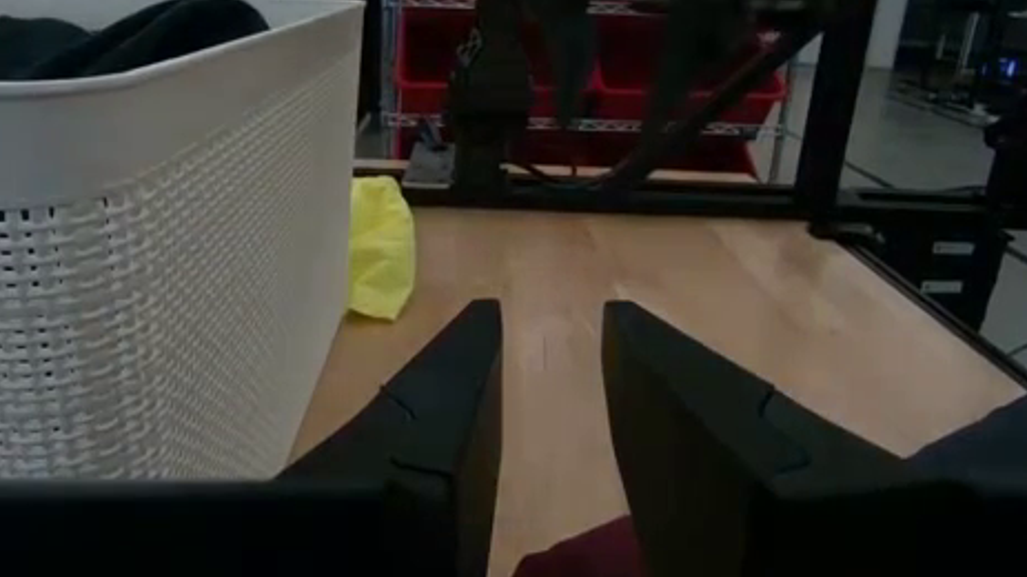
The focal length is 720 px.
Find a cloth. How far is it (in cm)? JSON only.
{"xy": [384, 229], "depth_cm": 57.1}
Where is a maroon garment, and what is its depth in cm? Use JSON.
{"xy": [586, 571], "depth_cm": 29.9}
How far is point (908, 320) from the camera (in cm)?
57.9
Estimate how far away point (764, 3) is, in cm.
33.6
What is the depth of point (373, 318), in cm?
54.7
